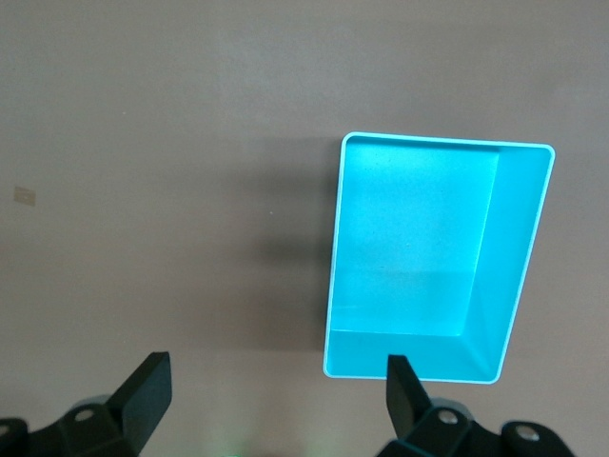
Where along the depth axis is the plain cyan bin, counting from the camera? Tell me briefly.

Depth: 20.9in.

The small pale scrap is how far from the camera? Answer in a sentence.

It's 20.5in away.

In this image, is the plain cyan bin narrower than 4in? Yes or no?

No.

